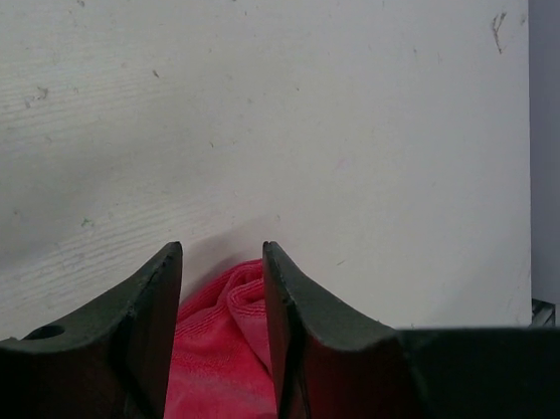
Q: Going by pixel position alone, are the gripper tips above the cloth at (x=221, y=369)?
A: yes
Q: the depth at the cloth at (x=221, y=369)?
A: 236 millimeters
